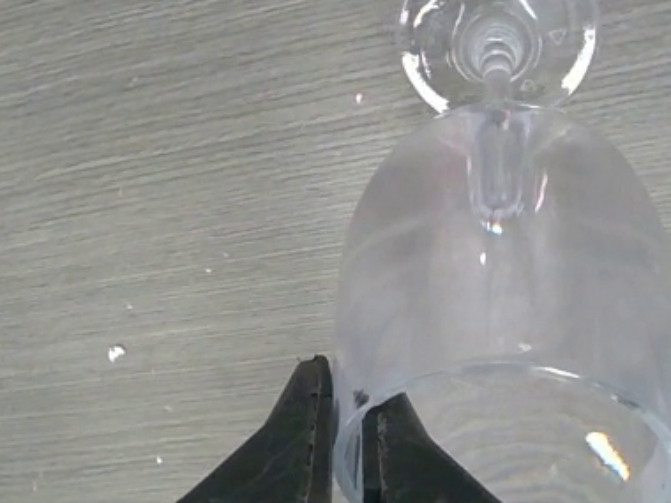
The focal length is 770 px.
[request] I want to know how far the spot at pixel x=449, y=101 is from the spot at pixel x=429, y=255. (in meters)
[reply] 0.178m.
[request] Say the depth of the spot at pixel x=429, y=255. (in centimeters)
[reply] 12.8cm.
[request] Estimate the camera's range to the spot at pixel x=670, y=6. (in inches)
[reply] 10.9in.
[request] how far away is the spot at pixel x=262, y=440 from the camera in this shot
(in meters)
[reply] 0.101m.
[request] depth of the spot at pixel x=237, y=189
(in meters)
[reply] 0.330m.
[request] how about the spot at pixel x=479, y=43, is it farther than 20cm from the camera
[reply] Yes.
